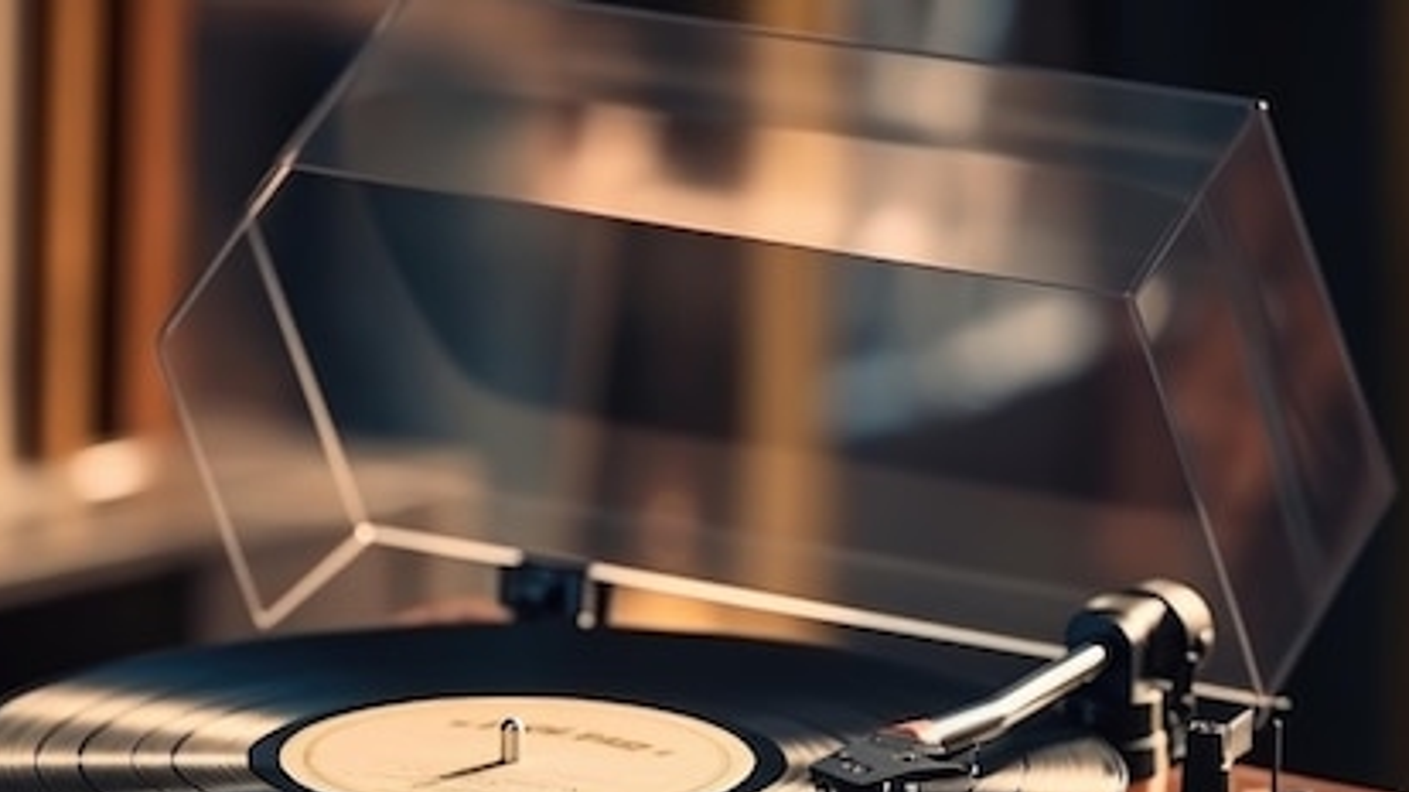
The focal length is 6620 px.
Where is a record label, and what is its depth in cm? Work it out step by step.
Location: (516, 759)
Edge pixels: (281, 756), (755, 762)
Size in the image = sqrt((755 - 281)**2 + (762 - 756)**2) = 474 px
Actual size ~ 12.0 cm
Depth = focal length * actual size / size in the image = 6620 * 12.0 / 474 = 167.6 cm
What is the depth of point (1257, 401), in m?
1.723
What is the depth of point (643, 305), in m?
1.957
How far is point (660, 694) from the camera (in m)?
1.752
